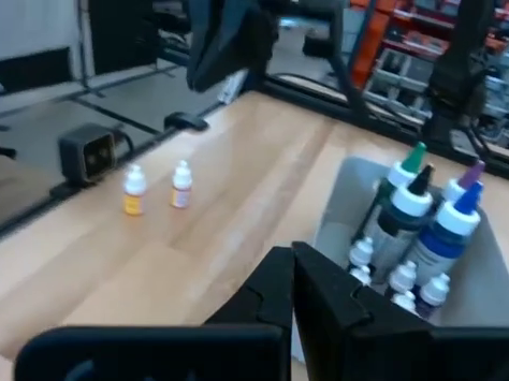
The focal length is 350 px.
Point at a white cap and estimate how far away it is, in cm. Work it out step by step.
Position in the image: (435, 290)
Edge pixels: (428, 304), (443, 274)
Size in pixels = √((443 - 428)² + (304 - 274)²) = 34 px
Actual size ≈ 2.6 cm
Distance = focal length · actual size / size in pixels = 350 · 2.6 / 34 = 26.8 cm
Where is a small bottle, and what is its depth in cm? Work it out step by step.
Position in the image: (183, 181)
Edge pixels: (180, 207), (184, 162)
Size in pixels = √((184 - 180)² + (207 - 162)²) = 45 px
Actual size ≈ 4.6 cm
Distance = focal length · actual size / size in pixels = 350 · 4.6 / 45 = 35.8 cm
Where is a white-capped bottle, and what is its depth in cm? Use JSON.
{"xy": [402, 277], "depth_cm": 27.6}
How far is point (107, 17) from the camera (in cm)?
244.8
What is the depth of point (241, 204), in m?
0.376
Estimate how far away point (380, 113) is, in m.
0.673
